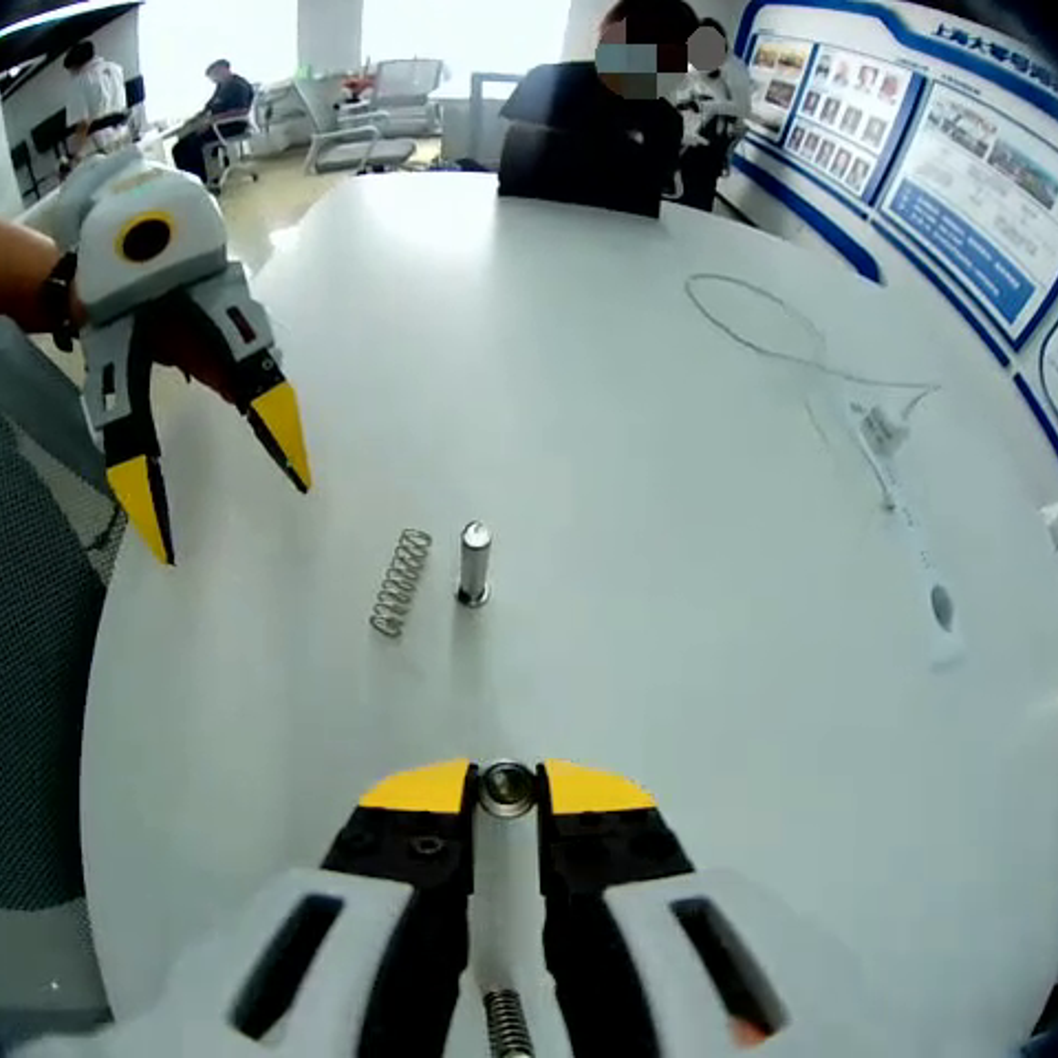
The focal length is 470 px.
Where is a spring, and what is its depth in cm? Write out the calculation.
Pixel: (408, 556)
Endpoints: (381, 634), (419, 530)
Size in the image = sqrt((419 - 381)^2 + (634 - 530)^2) = 111 px
True size: about 5.5 cm
Distance = focal length * true size / size in the image = 470 * 5.5 / 111 = 23.3 cm
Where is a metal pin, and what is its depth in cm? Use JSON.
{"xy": [472, 589], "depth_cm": 20.8}
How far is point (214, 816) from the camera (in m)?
0.155
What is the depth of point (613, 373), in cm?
31.7
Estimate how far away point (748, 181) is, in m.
2.451
